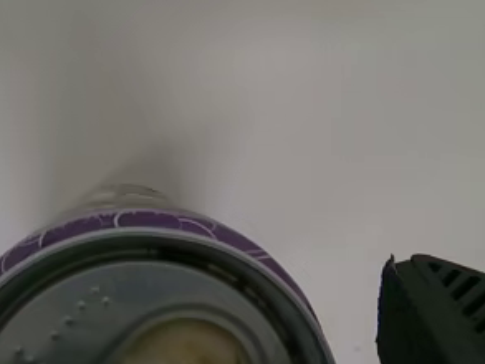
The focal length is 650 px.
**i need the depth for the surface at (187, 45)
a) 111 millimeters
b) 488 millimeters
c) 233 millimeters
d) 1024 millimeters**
c

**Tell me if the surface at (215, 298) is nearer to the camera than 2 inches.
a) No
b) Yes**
a

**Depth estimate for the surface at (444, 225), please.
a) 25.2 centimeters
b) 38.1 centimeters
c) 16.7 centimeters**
a

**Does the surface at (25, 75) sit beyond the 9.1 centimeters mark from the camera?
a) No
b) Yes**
b

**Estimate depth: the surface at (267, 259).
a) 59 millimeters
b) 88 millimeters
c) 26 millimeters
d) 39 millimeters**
b

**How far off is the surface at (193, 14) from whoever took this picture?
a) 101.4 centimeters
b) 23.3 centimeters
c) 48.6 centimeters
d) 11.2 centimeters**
b

